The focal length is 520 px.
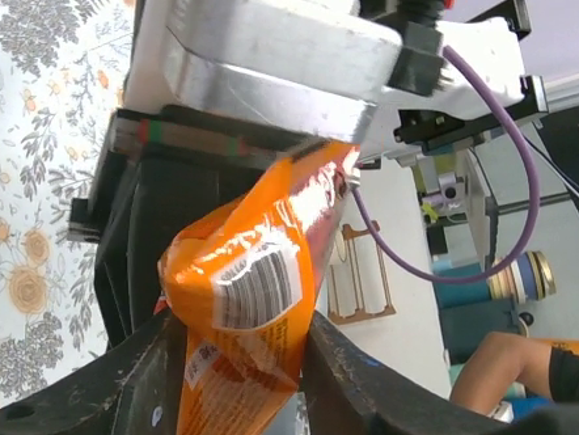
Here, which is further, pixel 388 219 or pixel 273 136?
pixel 388 219

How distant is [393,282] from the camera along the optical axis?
2.674 m

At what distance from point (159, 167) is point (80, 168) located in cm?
41.5

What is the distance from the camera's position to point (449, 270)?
9.525 feet

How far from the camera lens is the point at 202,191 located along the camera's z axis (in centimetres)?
15.3

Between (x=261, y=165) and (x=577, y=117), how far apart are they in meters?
1.070

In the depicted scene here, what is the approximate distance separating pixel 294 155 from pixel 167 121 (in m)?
0.038

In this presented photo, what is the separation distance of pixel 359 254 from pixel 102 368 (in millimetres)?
2636

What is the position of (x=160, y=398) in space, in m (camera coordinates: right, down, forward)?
(-0.028, 0.039, 0.106)

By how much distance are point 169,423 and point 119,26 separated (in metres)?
0.645

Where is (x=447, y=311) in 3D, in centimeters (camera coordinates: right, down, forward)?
(76.8, 45.9, 255.1)

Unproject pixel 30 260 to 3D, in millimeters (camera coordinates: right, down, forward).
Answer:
(-223, 36, 425)

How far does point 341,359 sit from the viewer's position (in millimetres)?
101

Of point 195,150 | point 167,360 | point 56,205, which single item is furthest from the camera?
point 56,205

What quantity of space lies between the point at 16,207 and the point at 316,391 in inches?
15.57

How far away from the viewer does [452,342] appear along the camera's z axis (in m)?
2.463

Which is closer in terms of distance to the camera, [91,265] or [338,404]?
[338,404]

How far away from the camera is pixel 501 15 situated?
41.4 centimetres

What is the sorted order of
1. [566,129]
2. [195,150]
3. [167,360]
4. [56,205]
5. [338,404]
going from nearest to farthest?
[338,404], [167,360], [195,150], [56,205], [566,129]

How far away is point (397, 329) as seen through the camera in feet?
8.272

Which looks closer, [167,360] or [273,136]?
[167,360]

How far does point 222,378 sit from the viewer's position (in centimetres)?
13.4

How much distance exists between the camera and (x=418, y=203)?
3.011 meters
